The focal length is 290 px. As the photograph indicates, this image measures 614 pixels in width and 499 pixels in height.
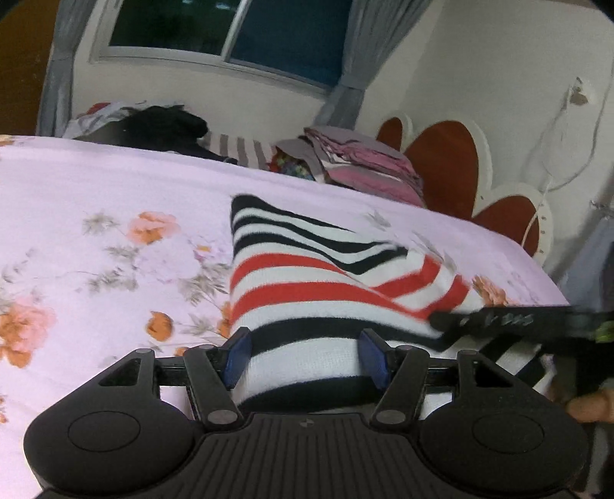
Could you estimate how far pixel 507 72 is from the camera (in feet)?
2.892

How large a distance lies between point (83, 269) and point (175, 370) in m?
0.189

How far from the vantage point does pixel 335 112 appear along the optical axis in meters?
1.651

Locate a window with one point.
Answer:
[230, 34]

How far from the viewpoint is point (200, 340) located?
198mm

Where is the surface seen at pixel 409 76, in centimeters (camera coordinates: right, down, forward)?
(71.2, -130.3, 158.7)

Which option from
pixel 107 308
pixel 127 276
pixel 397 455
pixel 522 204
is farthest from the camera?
pixel 522 204

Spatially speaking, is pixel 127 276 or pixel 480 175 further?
pixel 480 175

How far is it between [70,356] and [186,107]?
157.6 centimetres

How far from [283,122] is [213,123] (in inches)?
17.71

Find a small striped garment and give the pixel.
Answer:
(307,284)

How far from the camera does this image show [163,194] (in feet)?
1.091

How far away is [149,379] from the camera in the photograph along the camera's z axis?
72 millimetres

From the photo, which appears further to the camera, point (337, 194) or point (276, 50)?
point (276, 50)

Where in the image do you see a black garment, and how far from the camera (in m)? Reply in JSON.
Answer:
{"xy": [161, 128], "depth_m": 0.950}

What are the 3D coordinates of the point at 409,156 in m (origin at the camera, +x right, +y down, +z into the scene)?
(0.581, -0.606, 1.468)

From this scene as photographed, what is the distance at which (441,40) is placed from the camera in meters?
1.275

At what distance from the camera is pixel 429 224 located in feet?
1.860

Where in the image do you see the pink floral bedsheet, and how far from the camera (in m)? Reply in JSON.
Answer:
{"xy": [96, 200], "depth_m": 0.275}

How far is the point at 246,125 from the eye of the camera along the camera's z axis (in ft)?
5.343

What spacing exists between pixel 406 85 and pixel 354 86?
411 millimetres
